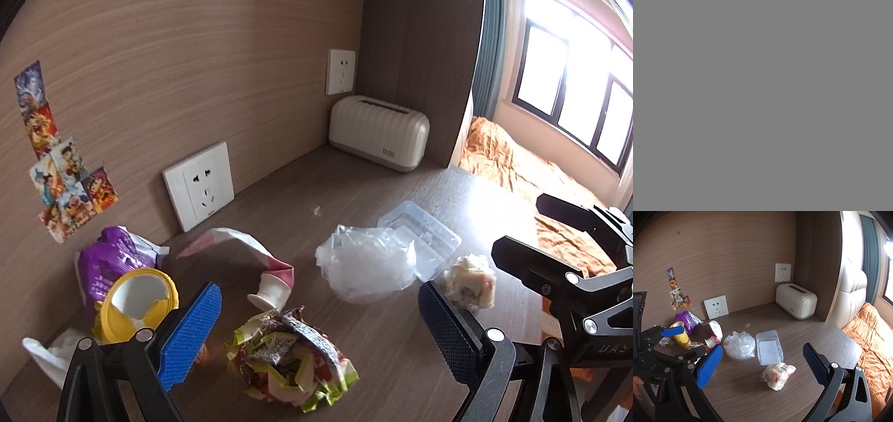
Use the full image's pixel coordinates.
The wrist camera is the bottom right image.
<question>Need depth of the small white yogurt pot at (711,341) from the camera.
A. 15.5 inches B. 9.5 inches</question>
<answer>B.</answer>
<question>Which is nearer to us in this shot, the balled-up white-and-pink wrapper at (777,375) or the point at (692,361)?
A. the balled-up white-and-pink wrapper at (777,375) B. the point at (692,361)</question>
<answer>B.</answer>
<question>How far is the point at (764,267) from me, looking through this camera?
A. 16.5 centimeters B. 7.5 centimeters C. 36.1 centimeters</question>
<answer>C.</answer>
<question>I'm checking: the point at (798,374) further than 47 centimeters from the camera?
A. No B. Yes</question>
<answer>A.</answer>
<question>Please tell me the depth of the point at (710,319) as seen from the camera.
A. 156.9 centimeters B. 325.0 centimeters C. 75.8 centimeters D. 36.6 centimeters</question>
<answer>D.</answer>
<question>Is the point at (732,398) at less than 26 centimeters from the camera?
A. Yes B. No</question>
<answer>A.</answer>
